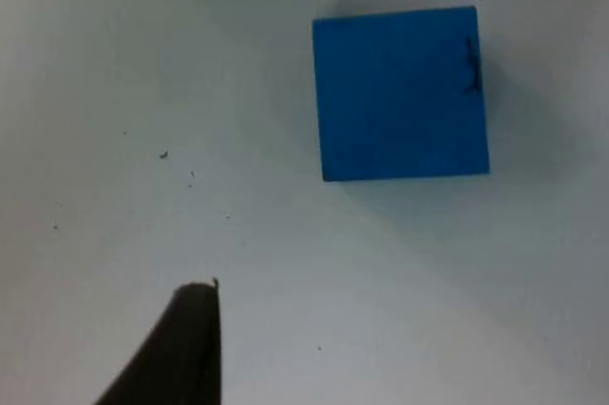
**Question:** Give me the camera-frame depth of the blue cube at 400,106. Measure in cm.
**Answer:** 22.5

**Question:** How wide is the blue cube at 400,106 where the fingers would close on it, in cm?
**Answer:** 4.7

